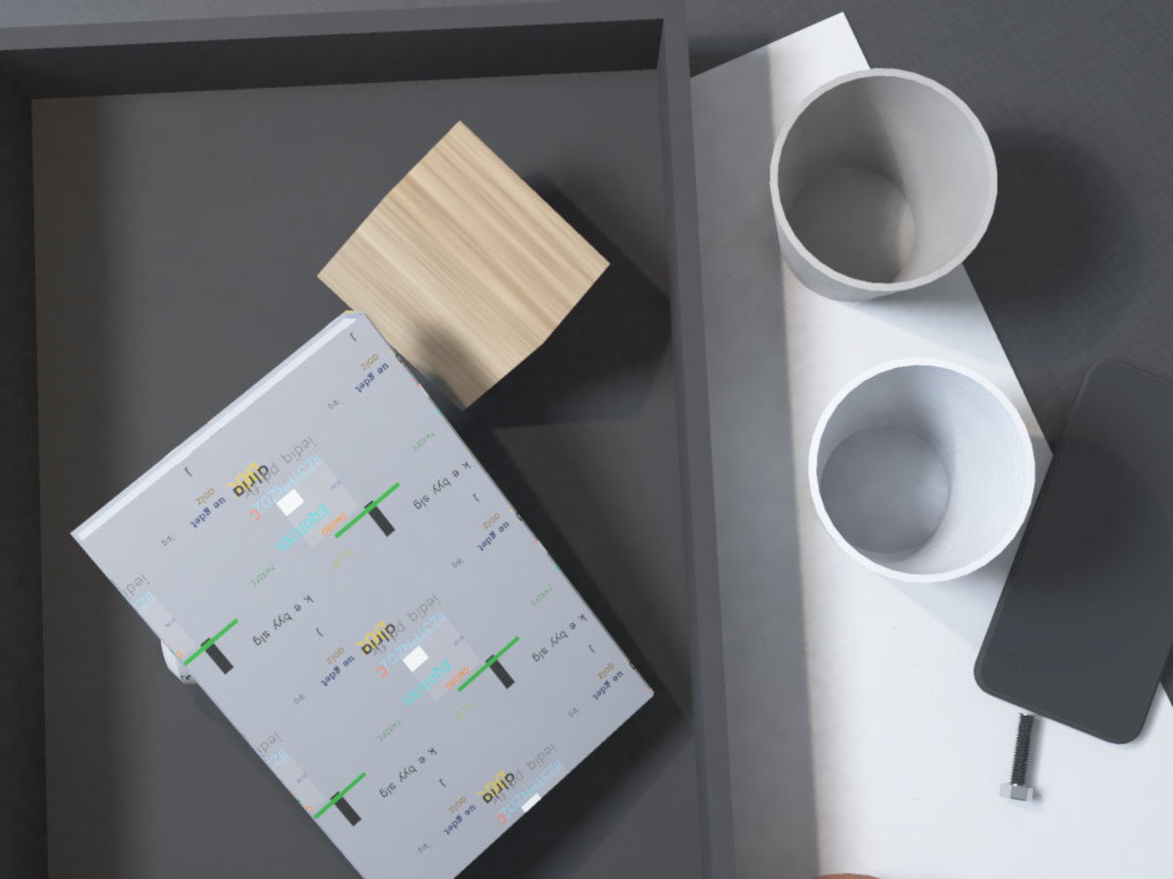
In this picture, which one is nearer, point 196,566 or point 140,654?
point 196,566

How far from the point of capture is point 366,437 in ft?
2.522

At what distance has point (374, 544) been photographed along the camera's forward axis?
773 millimetres

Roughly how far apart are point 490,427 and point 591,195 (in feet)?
0.373

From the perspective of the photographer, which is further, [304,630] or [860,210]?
[860,210]

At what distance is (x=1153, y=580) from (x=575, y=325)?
0.277 meters

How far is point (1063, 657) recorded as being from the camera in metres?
0.861

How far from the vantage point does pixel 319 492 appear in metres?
0.763

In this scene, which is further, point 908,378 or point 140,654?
point 140,654

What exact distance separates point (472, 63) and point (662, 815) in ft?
1.110

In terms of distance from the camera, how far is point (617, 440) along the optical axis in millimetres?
875

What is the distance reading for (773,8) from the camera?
90.2 centimetres

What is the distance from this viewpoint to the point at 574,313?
2.892 ft

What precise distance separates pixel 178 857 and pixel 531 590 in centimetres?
20.2

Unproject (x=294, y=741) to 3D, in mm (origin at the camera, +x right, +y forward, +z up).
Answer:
(-113, 767, -117)

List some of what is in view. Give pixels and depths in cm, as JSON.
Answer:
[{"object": "bolt", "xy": [1020, 763], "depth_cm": 85.6}, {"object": "cup", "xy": [921, 470], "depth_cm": 87.4}]

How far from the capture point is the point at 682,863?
856mm

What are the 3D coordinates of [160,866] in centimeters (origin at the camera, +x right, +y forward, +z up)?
(-18.3, 85.5, -18.4)
